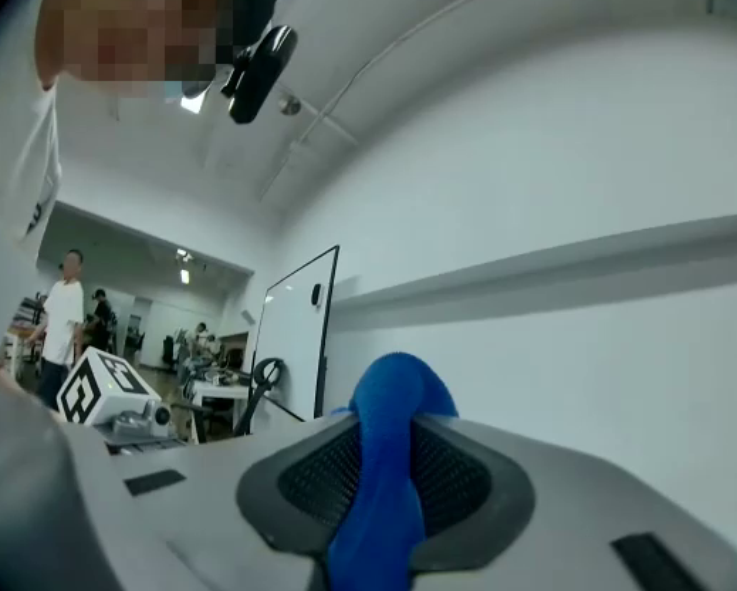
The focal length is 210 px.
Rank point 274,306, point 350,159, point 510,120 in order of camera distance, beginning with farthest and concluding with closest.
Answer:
point 350,159 → point 274,306 → point 510,120

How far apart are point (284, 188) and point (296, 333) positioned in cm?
221.7

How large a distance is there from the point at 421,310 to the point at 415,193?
1.957ft

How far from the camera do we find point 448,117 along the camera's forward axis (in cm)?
101.4

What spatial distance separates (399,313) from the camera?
107.9cm

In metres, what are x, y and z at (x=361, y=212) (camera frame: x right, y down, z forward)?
(-0.053, -0.545, 1.366)

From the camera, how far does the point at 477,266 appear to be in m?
0.688

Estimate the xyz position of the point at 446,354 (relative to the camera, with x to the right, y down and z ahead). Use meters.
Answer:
(0.320, 0.244, 0.826)

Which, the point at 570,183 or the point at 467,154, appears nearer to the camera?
the point at 570,183

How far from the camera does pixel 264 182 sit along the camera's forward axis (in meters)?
2.682

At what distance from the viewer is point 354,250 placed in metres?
1.287

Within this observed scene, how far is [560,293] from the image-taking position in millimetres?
553

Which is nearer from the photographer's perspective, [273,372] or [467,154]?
[467,154]

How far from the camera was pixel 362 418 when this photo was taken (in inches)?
3.81

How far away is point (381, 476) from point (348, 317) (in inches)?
52.17

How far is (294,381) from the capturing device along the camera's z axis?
1.075 meters

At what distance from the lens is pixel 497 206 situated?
66.4cm

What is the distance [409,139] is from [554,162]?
969 mm

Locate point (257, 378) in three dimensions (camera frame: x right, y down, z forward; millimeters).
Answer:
(-572, 417, 1006)

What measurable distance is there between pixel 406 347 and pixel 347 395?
1.727 feet

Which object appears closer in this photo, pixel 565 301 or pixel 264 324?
pixel 565 301

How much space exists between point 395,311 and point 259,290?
2125 mm

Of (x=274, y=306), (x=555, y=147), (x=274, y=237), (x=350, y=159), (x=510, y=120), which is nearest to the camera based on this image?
(x=555, y=147)
